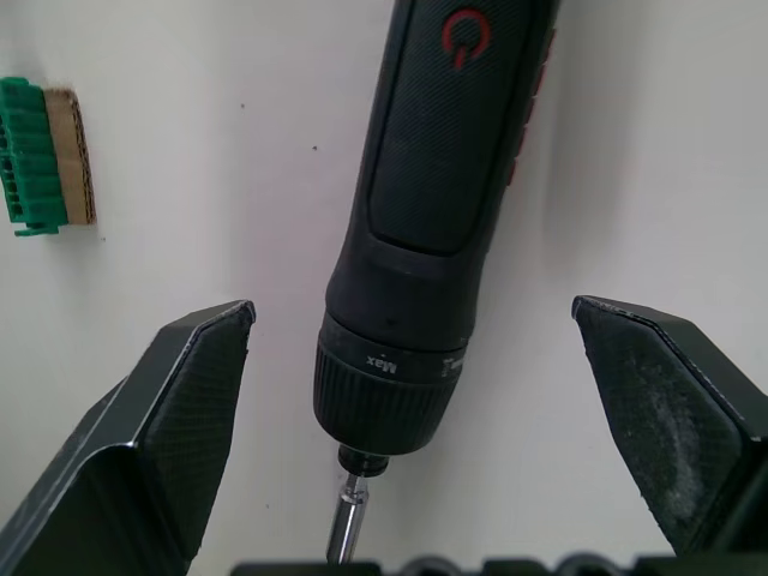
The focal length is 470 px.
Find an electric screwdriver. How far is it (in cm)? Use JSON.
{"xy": [462, 69], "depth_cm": 9.0}
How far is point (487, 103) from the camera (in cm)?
9.2
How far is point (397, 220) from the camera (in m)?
0.10
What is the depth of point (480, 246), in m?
0.10
